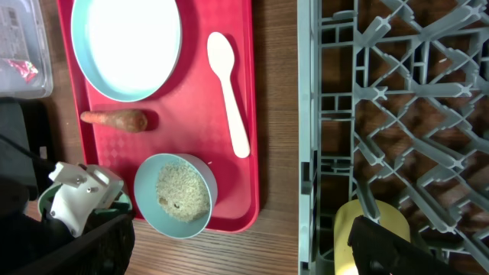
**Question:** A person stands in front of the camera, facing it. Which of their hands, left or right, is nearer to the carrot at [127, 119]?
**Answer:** right

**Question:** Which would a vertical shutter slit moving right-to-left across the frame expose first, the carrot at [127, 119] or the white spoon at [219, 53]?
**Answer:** the white spoon

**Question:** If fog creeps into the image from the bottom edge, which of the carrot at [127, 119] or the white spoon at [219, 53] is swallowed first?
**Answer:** the carrot

